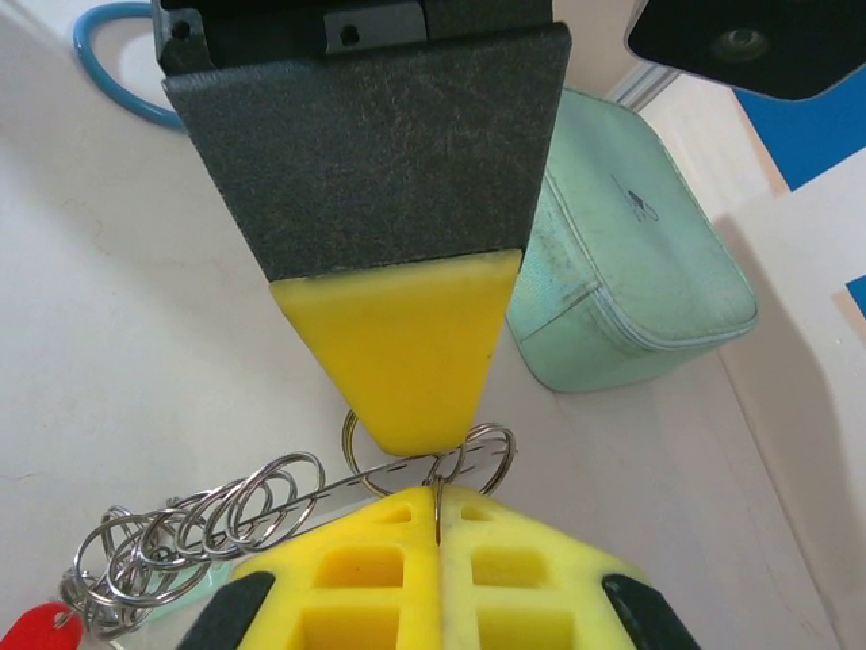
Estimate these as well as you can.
Query: In gripper coordinates, how is the red-tagged key at x=49, y=626 offset from the fingertips?
Options: 13.7 cm to the right; 10.7 cm down; 4.9 cm forward | 13.7 cm to the right; 10.7 cm up; 4.9 cm forward | 13.7 cm to the left; 10.7 cm down; 4.9 cm forward | 13.7 cm to the left; 10.7 cm up; 4.9 cm forward
Result: 13.7 cm to the left; 10.7 cm down; 4.9 cm forward
Query: How far must the arm move sideways so the gripper is aligned with the mint green case at x=629, y=287?
Options: 13.4 cm to the right | 13.4 cm to the left
Result: 13.4 cm to the right
